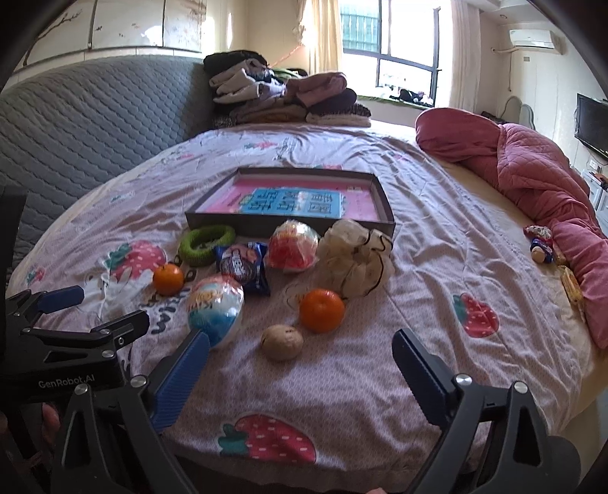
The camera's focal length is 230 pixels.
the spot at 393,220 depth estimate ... 29.2 cm
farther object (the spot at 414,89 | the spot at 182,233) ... the spot at 414,89
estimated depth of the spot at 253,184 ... 46.3 cm
